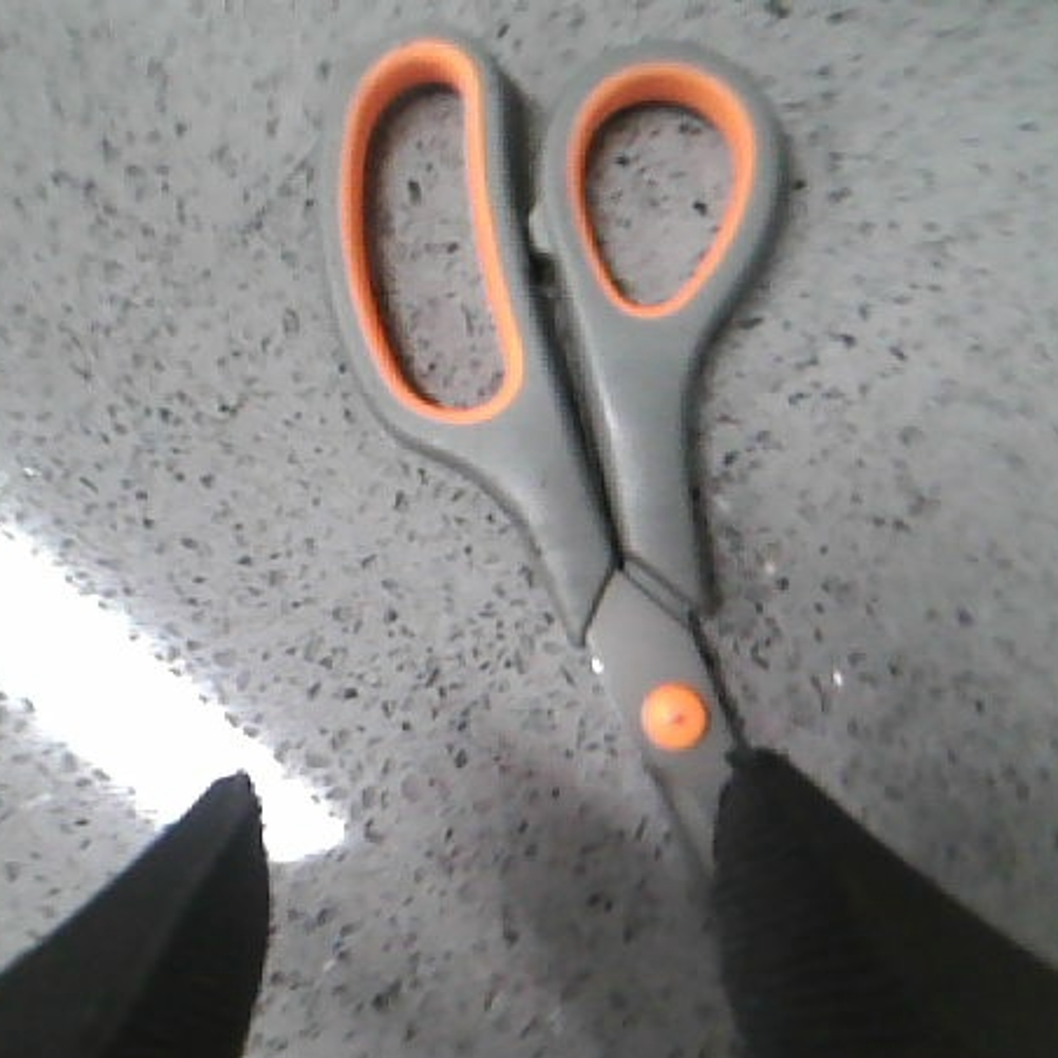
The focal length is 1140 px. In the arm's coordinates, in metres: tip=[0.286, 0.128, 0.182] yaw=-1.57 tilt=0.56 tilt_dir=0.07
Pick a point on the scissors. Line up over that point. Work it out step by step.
Scissors: pixel (642, 403)
Going straight down, the gripper lands at: (525, 817)
Gap right in the picture ≈ 0.021 m
Gap up in the picture ≈ 0.064 m
Picture right, in the arm's axes = (cos(yaw), sin(yaw)) = (cos(-1.57), sin(-1.57)) = (0.001, -1.000)
Picture up, in the arm's axes = (-sin(yaw), cos(yaw)) = (1.000, 0.001)
Move = gap right * picture right + gap up * picture up = 0.021 * (0.001, -1.000) + 0.064 * (1.000, 0.001) = (0.064, -0.021) m
Goal = tip + move = (0.286, 0.128) + (0.064, -0.021) = (0.350, 0.107) m
Distance to move = sqrt(0.064^2 + (-0.021)^2) = 0.067 m
Lined up already (within 0.02 m)? 0.067 >= 0.02, so no
